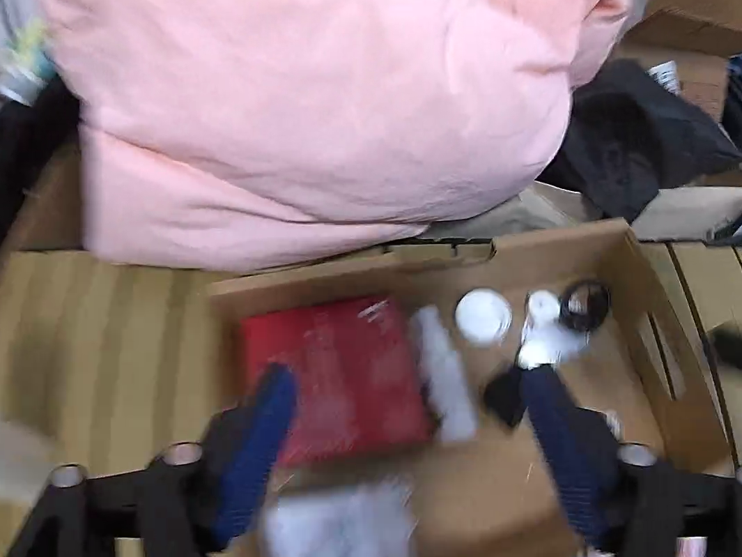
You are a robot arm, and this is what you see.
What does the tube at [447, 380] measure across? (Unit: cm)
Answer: Probably around 2.8 cm.
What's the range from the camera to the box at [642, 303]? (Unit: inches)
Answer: Roughly 11.5 in from the viewpoint.
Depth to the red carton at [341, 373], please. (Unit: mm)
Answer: Roughly 256 mm.
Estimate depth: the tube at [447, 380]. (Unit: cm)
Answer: Estimated at 27.0 cm.
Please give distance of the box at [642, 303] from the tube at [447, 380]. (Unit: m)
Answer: Around 0.161 m.
